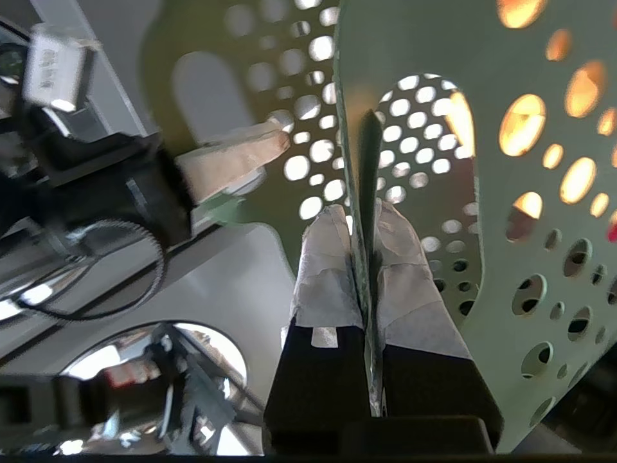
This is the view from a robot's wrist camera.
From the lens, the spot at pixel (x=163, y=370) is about 23.7 inches away.
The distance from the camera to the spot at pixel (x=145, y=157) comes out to 10.9 inches.
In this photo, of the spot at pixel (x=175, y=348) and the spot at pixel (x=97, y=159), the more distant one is the spot at pixel (x=175, y=348).
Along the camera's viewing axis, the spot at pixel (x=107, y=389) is 21.6 inches out.
